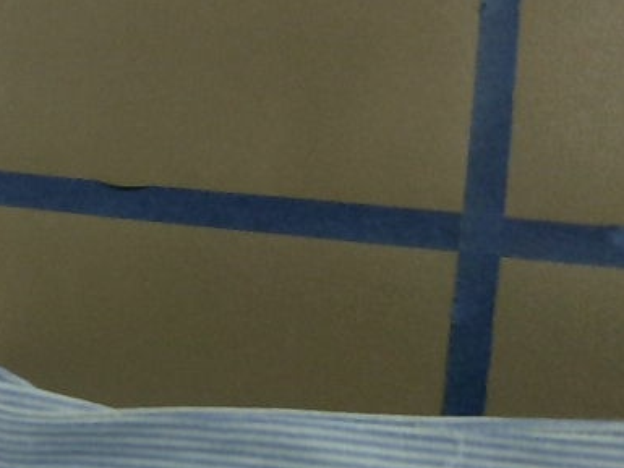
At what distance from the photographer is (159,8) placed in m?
0.214

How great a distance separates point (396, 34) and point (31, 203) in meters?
0.108

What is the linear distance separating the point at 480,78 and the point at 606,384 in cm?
8.1

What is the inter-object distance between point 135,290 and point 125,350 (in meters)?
0.016

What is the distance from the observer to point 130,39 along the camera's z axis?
0.696 ft

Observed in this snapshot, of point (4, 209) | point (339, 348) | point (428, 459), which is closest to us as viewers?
point (428, 459)

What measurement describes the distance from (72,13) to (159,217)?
0.227ft

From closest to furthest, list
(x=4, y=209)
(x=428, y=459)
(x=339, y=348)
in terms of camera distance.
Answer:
(x=428, y=459)
(x=339, y=348)
(x=4, y=209)

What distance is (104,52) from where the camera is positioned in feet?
0.696

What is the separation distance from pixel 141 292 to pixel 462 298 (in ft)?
0.265

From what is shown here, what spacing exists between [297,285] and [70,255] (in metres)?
0.062

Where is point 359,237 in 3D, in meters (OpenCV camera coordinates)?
(0.012, 0.001, 0.189)

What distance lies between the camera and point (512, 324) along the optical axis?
0.179 m

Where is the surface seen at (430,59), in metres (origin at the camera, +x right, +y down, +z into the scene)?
(0.030, -0.045, 0.200)

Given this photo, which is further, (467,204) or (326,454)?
(467,204)

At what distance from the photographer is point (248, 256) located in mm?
191

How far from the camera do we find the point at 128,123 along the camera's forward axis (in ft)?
0.674

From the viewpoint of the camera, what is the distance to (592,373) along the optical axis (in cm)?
17.4

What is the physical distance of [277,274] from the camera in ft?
0.620

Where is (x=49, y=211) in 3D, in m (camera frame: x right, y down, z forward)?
(-0.072, -0.006, 0.201)

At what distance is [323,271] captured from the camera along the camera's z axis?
18.8 centimetres

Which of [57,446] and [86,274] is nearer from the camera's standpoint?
[57,446]

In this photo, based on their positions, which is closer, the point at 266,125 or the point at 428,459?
the point at 428,459
